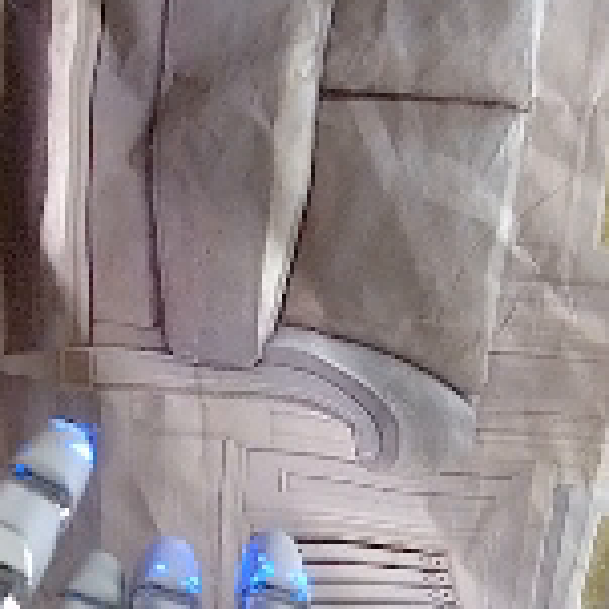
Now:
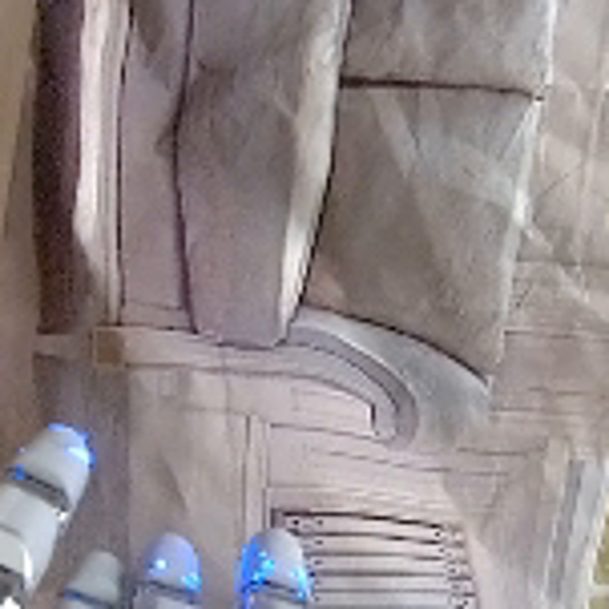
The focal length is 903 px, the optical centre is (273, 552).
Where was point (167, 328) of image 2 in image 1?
[140, 348]
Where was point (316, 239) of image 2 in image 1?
[296, 256]
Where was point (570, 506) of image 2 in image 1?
[558, 530]
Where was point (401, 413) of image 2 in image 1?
[383, 435]
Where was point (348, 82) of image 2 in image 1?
[328, 94]
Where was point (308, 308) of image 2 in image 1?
[288, 327]
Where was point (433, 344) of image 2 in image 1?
[417, 364]
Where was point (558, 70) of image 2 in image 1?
[544, 83]
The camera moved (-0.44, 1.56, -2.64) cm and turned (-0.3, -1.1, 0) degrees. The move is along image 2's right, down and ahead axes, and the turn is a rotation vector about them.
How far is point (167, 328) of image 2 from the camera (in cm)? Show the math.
Same point in image 1: (140, 348)
Lens distortion: small, but non-square pixels can throw off triangulation
Estimated depth ≈ 65.1 cm
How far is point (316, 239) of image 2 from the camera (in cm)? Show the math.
Same point in image 1: (296, 256)
Lens distortion: small, but non-square pixels can throw off triangulation
Estimated depth ≈ 70.6 cm
